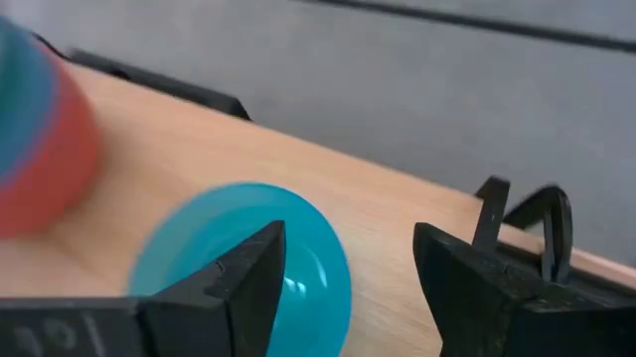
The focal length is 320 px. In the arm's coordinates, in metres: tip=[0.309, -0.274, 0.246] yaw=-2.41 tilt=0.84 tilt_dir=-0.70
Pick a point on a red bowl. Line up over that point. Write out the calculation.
Red bowl: at (52, 181)
Spot straight below the gripper: (364, 283)
Gap right in the picture ≈ -0.189 m
Gap up in the picture ≈ 0.054 m
Picture right, in the arm's axes = (cos(yaw), sin(yaw)) = (cos(-2.41), sin(-2.41)) = (-0.744, -0.668)
Picture up, in the arm's axes = (-sin(yaw), cos(yaw)) = (0.668, -0.744)
Move = gap right × picture right + gap up × picture up = -0.189 × (-0.744, -0.668) + 0.054 × (0.668, -0.744) = (0.177, 0.086) m
New position = tip + move = (0.309, -0.274) + (0.177, 0.086) = (0.486, -0.188) m
Length of the move = √(0.177² + 0.086²) = 0.197 m
Already lined up (within 0.02 m)? 0.197 ≥ 0.02, so no
